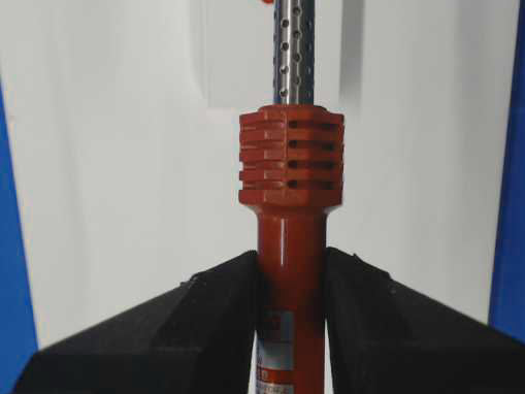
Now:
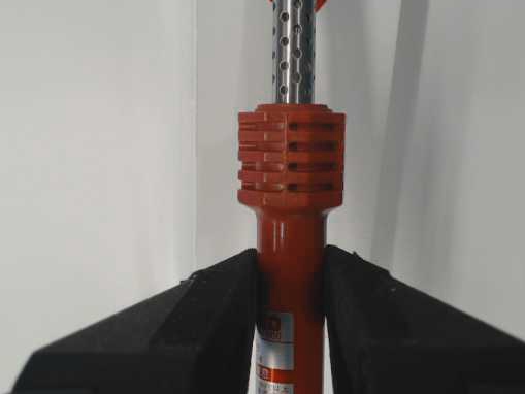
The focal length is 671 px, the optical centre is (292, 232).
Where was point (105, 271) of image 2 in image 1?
[133, 53]
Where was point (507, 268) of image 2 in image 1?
[463, 47]
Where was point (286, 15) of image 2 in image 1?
moved
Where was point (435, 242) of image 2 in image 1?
[401, 22]
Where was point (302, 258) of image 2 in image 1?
moved
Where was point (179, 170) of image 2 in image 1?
out of view
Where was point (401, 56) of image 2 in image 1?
out of view
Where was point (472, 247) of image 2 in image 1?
[432, 26]
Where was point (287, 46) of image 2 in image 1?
moved
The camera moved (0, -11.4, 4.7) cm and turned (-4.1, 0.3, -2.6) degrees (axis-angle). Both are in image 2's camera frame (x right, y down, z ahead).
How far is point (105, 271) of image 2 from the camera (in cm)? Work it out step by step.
In image 1: (133, 53)
Lens distortion: small
With the camera's turn undone = (133, 53) rotated by (4.1, -0.3, 2.6) degrees = (135, -7)
Disparity in y = -7 - 271 = -278 px
Pixels from centre = -7 - 232 = -239 px
Depth = (focal length * move down - pixels from centre * move ahead) / disparity = (671 * (-11.4) - (-239) * 4.7) / (-278) = (-7649.4 - (-1123.3)) / (-278) = -6526.1 / (-278) = 23.5 cm
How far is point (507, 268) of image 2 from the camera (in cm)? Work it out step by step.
In image 1: (463, 47)
Lens distortion: small
With the camera's turn undone = (463, 47) rotated by (4.1, -0.3, 2.6) degrees = (473, 3)
Disparity in y = 3 - 268 = -265 px
Pixels from centre = 3 - 232 = -229 px
Depth = (focal length * move down - pixels from centre * move ahead) / disparity = (671 * (-11.4) - (-229) * 4.7) / (-265) = (-7649.4 - (-1076.3)) / (-265) = -6573.1 / (-265) = 24.8 cm
